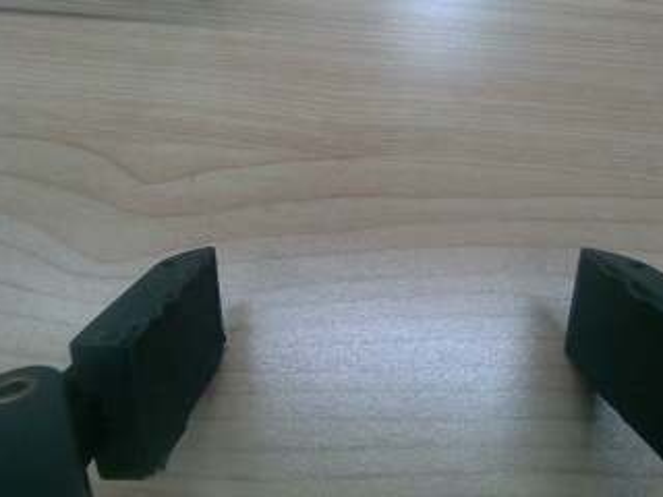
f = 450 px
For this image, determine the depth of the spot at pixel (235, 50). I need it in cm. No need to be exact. Approximately 15cm.
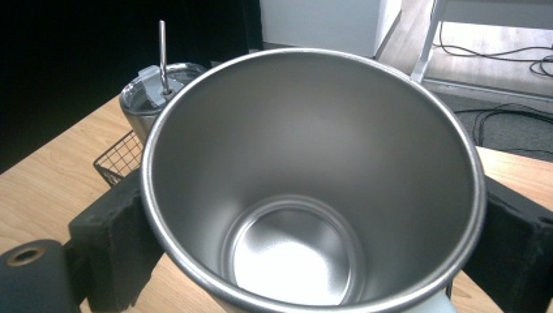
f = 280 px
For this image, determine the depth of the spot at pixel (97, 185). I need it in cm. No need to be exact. Approximately 41cm.
